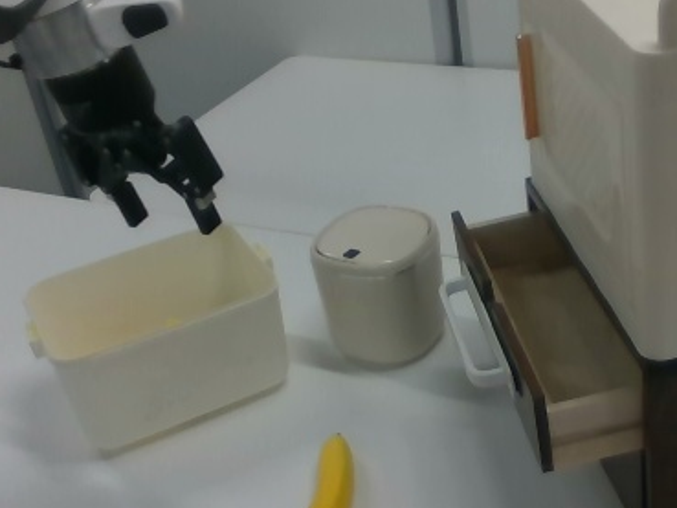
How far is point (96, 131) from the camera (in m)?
0.88
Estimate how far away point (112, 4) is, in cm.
83.6
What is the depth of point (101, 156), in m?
0.93
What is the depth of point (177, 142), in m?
0.88
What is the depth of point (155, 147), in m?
0.90
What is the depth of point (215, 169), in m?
0.91
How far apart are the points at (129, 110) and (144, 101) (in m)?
0.02
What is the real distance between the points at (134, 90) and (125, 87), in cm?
0.9
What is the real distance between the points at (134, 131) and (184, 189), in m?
0.06
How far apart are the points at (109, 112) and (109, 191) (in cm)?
11.6
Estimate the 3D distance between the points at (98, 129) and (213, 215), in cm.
11.9
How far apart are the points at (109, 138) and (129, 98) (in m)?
0.06
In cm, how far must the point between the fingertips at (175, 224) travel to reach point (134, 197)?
5.0
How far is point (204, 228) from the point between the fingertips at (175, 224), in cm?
5.1
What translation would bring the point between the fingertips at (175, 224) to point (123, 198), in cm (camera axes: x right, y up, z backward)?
-4.7, 2.3, -0.6
